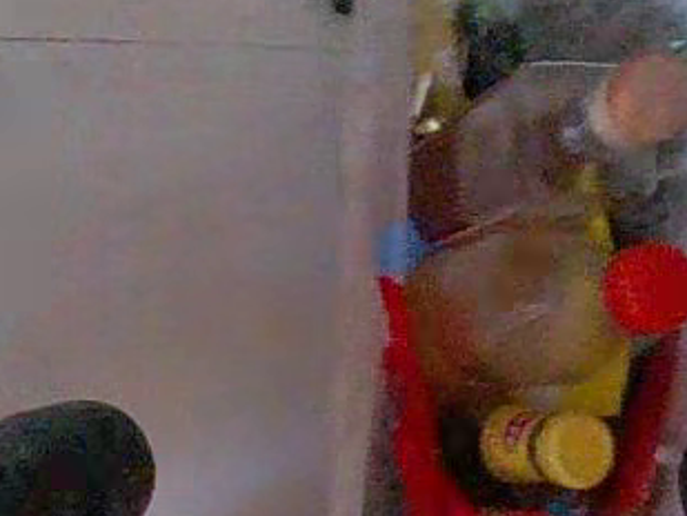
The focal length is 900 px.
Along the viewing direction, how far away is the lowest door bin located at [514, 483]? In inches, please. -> 15.2 inches
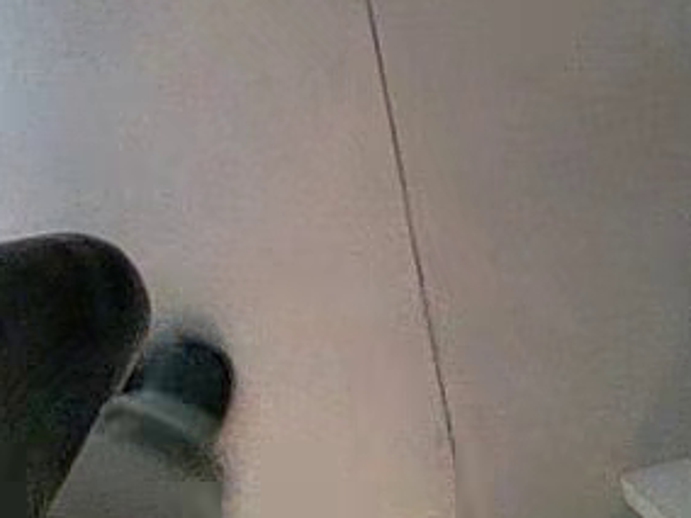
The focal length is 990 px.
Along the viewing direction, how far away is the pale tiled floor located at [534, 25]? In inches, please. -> 23.4 inches
